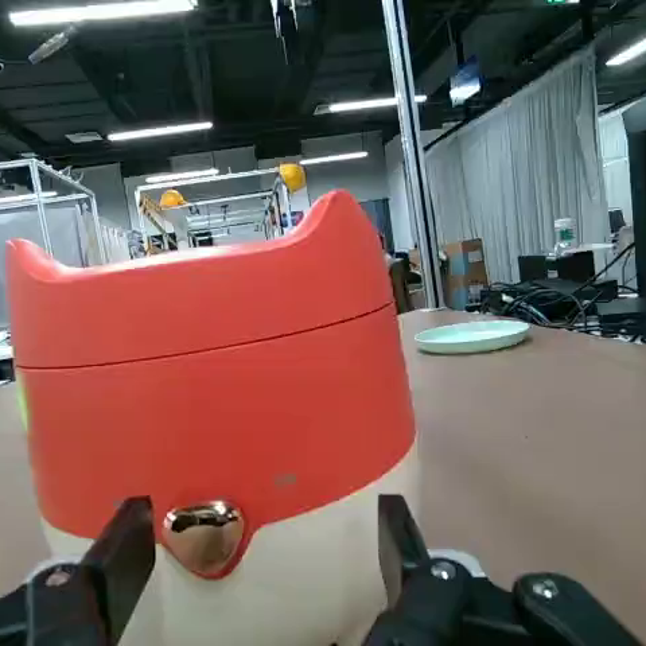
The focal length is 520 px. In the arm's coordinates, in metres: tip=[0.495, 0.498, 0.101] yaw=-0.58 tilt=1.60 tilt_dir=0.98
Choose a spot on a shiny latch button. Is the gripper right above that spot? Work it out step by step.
Shiny latch button: pixel (202, 534)
Going straight down, the gripper lands: below the picture
Offset right in the picture ≈ -0.023 m
Offset up in the picture ≈ 0.010 m
Picture right, in the arm's axes = (cos(yaw), sin(yaw)) = (cos(-0.58), sin(-0.58)) = (0.836, -0.548)
Picture up, in the arm's axes = (-sin(yaw), cos(yaw)) = (0.548, 0.836)
Move = offset right × picture right + offset up × picture up = -0.023 × (0.836, -0.548) + 0.010 × (0.548, 0.836) = (-0.014, 0.021) m
Goal = tip + move = (0.495, 0.498) + (-0.014, 0.021) = (0.481, 0.519) m
Length of the move = √((-0.014)² + 0.021²) = 0.025 m
Lined up (within 0.02 m)? 0.025 ≥ 0.02, so no
